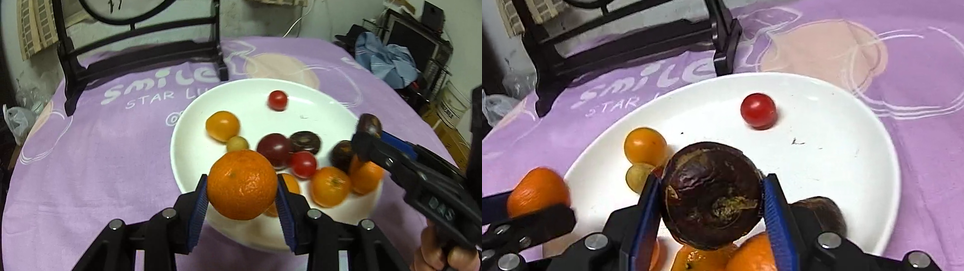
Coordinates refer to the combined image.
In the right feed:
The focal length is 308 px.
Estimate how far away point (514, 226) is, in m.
0.12
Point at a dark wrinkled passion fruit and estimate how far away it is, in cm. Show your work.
Position in the image: (711, 196)
Edge pixels: (661, 195), (762, 196)
Size in pixels = √((762 - 661)² + (196 - 195)²) = 101 px
True size ≈ 3.7 cm
Depth = focal length × true size / size in pixels = 308 × 3.7 / 101 = 11.3 cm
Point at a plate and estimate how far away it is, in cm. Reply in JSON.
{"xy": [844, 139], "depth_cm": 21.2}
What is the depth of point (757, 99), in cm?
25.8
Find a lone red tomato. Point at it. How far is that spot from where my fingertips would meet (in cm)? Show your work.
Where the fingertips would meet: pixel (717, 190), depth ≈ 12.9 cm
Lone red tomato: pixel (758, 110), depth ≈ 25.5 cm
Ahead = object depth - fingertip depth = 25.5 - 12.9 = 12.6 cm
Right of the fingertips ≈ 3.5 cm
Down from the fingertips ≈ -3.2 cm
Straight-line distance = √(ahead² + right² + down²) = √(12.6² + 3.5² + (-3.2)²) = 13.5 cm
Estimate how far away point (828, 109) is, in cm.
23.5
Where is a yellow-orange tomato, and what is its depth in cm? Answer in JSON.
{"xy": [645, 147], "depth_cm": 24.6}
